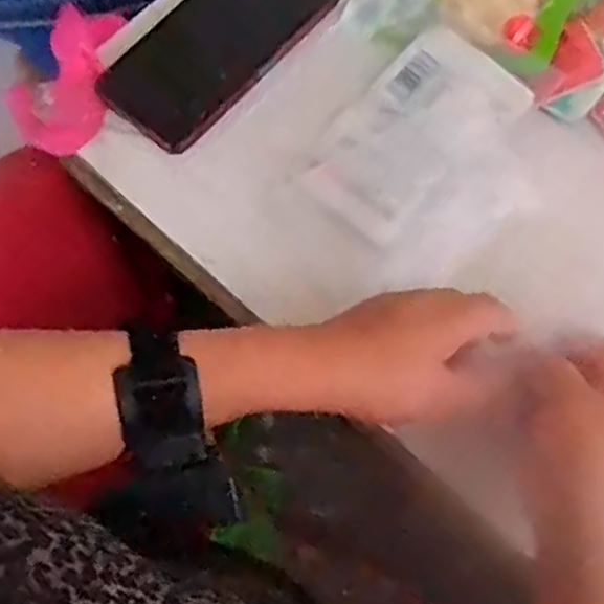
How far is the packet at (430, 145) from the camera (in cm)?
47.0
